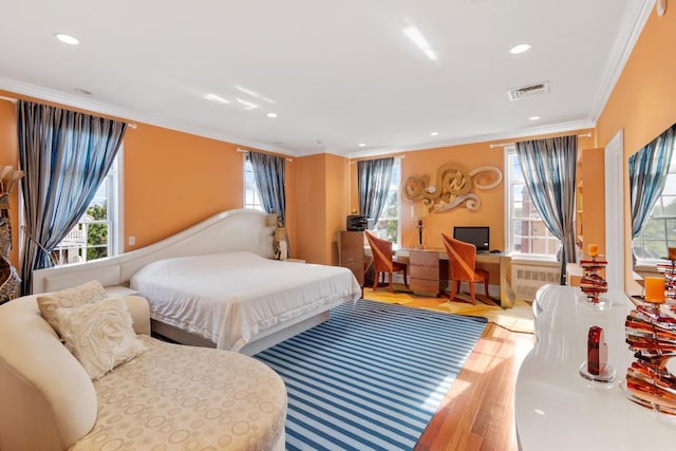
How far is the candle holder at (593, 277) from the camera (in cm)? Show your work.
Edge pixels: (594, 257), (594, 303)
Real size ≈ 27.3 cm
Apparent size = 303 - 257 = 46 px
Focal length ≈ 320 px
Distance = focal length * real size / apparent size = 320 * 27.3 / 46 = 189.9 cm
